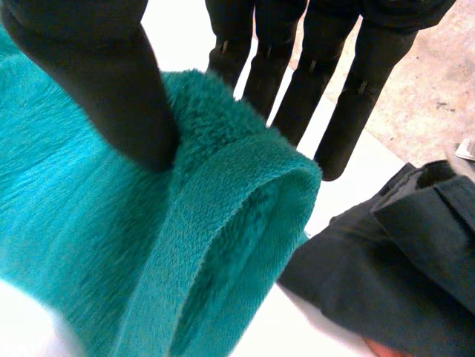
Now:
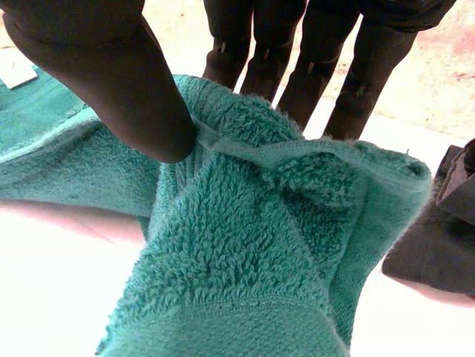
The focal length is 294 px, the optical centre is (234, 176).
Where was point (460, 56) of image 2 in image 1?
[449, 83]
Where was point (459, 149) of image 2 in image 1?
[415, 168]
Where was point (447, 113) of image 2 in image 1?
[412, 139]
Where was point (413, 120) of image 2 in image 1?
[378, 134]
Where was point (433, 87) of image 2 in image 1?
[411, 106]
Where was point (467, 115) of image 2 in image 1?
[429, 148]
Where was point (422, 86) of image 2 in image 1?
[401, 101]
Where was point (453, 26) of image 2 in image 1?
[457, 46]
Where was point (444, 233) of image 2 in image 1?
[366, 253]
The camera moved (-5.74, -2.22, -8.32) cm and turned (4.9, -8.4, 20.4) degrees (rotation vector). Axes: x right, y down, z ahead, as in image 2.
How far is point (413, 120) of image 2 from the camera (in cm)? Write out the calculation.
In image 1: (378, 134)
Lens distortion: small
With the camera's turn undone = (378, 134) rotated by (-4.9, 8.4, -20.4) degrees = (410, 98)
Parallax in y = 98 - 120 = -22 px
Pixels from centre = 98 - 176 = -78 px
Depth = (focal length * move down - pixels from centre * move ahead) / parallax = (294 * (-2.22) - (-78) * (-8.32)) / (-22) = (-652.68 - 648.96) / (-22) = -1301.64 / (-22) = 59.2 cm
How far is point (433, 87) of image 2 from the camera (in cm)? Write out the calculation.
In image 1: (411, 106)
Lens distortion: small
With the camera's turn undone = (411, 106) rotated by (-4.9, 8.4, -20.4) degrees = (434, 57)
Parallax in y = 57 - 87 = -30 px
Pixels from centre = 57 - 176 = -119 px
Depth = (focal length * move down - pixels from centre * move ahead) / parallax = (294 * (-2.22) - (-119) * (-8.32)) / (-30) = (-652.68 - 990.08) / (-30) = -1642.76 / (-30) = 54.8 cm
